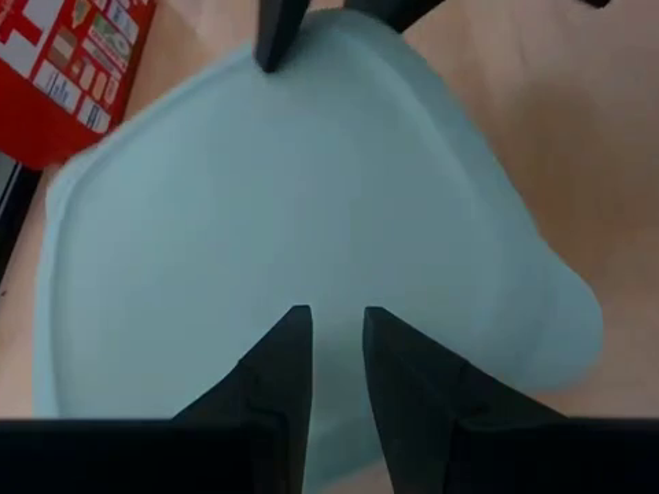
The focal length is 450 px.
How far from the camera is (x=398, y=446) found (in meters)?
0.08

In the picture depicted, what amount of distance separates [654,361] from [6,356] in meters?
0.37

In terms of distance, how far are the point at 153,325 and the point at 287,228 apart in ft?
0.20

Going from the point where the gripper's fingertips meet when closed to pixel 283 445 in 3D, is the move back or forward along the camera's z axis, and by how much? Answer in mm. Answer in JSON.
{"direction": "back", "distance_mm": 55}

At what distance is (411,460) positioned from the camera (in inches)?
2.97

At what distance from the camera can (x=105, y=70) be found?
1.204ft

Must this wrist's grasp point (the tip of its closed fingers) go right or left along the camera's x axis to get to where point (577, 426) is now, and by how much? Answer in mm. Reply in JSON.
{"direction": "right", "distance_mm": 19}

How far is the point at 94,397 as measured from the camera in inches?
6.24

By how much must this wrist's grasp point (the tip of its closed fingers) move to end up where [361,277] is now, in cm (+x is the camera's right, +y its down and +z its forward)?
(0.7, -1.1, 2.5)

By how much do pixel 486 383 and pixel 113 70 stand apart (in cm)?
41.3

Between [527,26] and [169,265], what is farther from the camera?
[527,26]

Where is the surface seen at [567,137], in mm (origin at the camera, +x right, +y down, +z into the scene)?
(105, -48, 204)

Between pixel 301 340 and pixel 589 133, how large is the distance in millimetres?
178

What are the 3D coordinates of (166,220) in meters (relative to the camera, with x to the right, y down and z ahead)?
(-0.064, -0.011, 0.170)

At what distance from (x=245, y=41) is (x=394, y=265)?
0.29 meters

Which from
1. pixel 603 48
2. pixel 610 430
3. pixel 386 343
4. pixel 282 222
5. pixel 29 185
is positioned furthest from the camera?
pixel 29 185

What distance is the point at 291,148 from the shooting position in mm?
158

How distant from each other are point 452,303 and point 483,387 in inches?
2.22

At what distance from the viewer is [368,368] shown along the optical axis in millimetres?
98

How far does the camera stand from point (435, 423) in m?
0.07

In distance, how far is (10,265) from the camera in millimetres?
351

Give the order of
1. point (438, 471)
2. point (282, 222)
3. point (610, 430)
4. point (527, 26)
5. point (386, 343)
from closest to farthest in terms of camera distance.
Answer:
point (610, 430)
point (438, 471)
point (386, 343)
point (282, 222)
point (527, 26)

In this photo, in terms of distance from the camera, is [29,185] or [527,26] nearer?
[527,26]

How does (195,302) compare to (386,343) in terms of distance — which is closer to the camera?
(386,343)

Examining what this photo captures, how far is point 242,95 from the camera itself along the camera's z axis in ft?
0.56

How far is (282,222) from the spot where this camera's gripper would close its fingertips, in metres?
0.05

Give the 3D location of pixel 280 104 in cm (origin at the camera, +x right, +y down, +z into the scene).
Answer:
(-1.8, -5.3, 16.4)
